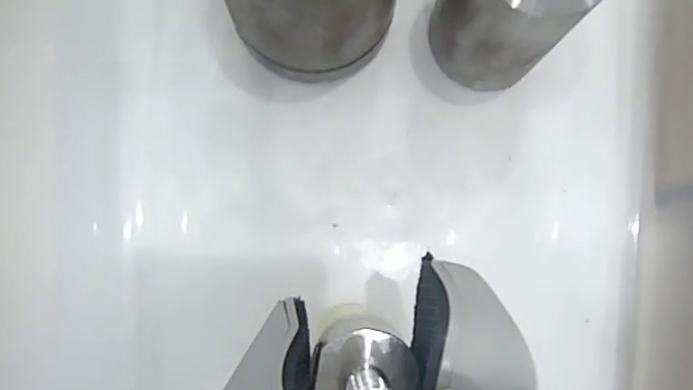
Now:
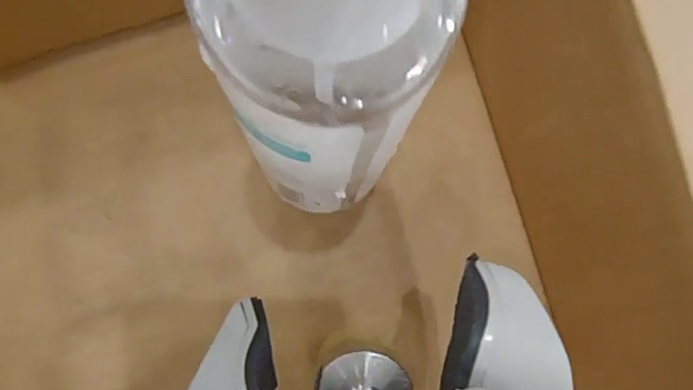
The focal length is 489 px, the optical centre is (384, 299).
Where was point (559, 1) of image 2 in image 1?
out of view
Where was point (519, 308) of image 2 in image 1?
moved
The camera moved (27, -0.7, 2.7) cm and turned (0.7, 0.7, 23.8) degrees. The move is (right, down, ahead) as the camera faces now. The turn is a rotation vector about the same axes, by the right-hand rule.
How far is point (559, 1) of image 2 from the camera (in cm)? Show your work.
In image 1: out of view, so can't triangulate
Depth by eye ≈ 12.0 cm
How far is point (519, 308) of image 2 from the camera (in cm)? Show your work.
In image 1: it moved, so can't triangulate
Depth by eye ≈ 10.7 cm
